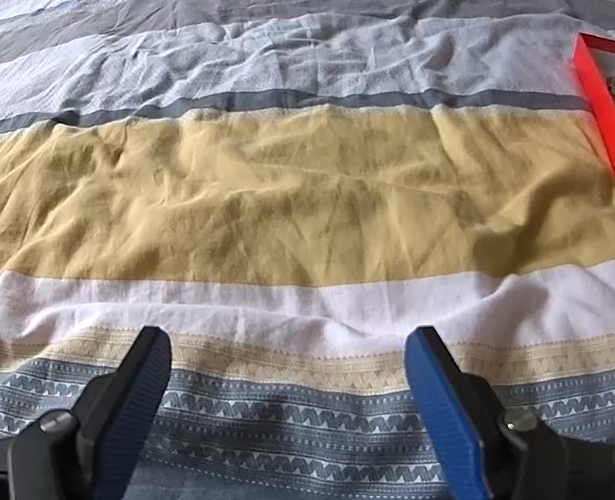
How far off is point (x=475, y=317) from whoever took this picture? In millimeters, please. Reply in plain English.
The camera is 205 mm from point (x=475, y=317).
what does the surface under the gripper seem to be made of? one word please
fabric
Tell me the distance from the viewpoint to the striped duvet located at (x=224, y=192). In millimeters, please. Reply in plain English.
276 mm.
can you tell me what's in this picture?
two gripper fingers are held over a wrinkled striped cloth in yellow, white and grey-blue, with part of a red-edged object at the right.
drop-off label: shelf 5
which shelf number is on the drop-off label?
the drop-off label says shelf 5.
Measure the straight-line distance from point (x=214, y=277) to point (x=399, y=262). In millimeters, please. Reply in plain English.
I'd say 102 mm.
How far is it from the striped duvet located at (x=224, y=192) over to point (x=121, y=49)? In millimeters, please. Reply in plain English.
roughly 305 mm
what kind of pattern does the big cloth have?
wide stripes with patterned bands
